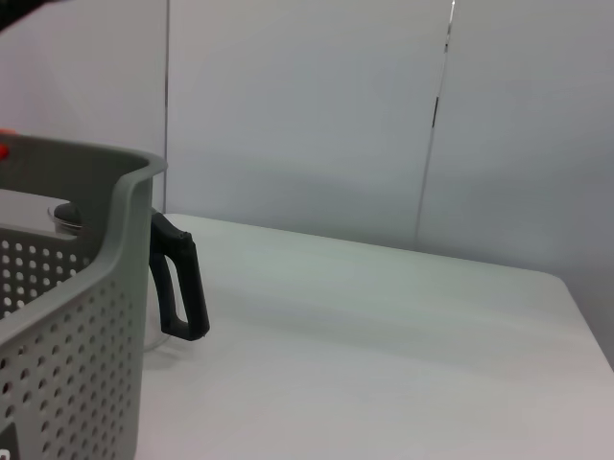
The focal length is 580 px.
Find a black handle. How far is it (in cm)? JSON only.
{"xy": [171, 243], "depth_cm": 46.3}
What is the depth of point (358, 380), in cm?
49.7
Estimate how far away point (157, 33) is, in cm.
82.7
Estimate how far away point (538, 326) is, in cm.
64.4
